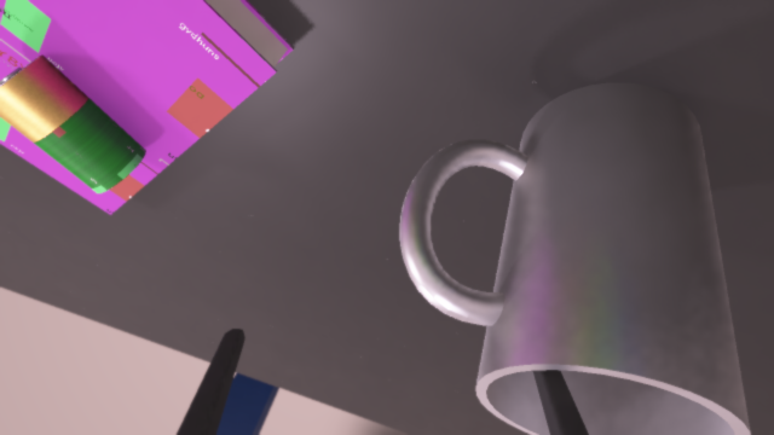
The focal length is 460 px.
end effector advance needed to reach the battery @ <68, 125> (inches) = 4.5
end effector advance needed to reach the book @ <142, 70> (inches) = 4.8
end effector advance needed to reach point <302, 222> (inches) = 6.1
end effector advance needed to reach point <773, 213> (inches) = 2.8
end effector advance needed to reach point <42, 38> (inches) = 5.2
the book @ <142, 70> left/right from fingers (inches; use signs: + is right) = -4.3
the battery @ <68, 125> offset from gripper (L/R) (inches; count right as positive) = -5.8
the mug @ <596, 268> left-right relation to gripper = right
